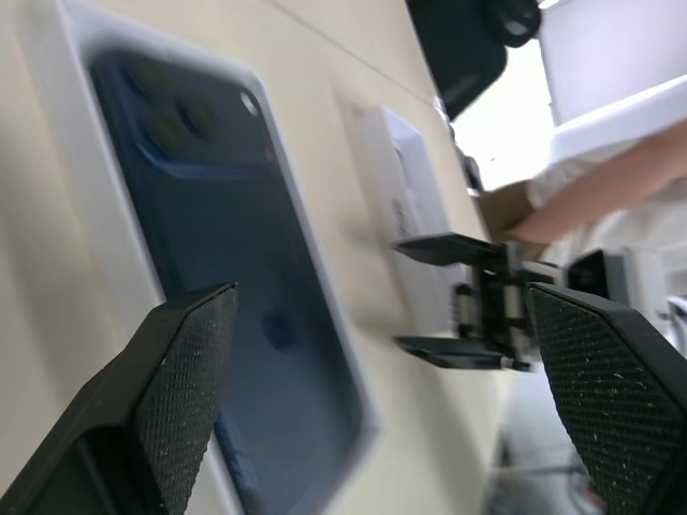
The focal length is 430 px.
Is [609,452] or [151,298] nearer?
[609,452]

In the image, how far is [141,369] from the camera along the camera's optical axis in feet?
0.20

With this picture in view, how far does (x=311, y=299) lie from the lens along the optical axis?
197 millimetres

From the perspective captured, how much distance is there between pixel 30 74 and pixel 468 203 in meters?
0.84

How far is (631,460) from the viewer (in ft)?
0.21

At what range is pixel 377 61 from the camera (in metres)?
0.47

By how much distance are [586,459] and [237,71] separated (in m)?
0.20

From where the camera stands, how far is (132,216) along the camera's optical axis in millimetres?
127

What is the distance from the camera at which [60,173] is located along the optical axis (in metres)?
0.12

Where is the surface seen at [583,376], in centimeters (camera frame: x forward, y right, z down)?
(7.7, 4.4, 2.2)

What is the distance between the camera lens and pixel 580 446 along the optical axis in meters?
0.08

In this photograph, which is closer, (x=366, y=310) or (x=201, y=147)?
(x=201, y=147)

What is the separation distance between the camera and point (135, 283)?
0.419 ft

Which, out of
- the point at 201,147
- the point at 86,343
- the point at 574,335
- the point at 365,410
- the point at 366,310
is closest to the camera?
the point at 574,335

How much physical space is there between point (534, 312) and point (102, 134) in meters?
0.13

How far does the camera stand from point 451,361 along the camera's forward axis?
9.08 inches

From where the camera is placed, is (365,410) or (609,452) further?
(365,410)

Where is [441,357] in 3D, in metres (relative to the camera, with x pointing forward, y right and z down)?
(0.227, 0.052, 0.053)

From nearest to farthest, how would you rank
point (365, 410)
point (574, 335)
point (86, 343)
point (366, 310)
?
1. point (574, 335)
2. point (86, 343)
3. point (365, 410)
4. point (366, 310)

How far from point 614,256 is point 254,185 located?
0.19 meters

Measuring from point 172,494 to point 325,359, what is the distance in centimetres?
12.9

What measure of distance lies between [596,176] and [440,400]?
2.181ft

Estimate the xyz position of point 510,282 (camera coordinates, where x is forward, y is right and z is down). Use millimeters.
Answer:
(265, 104, 15)
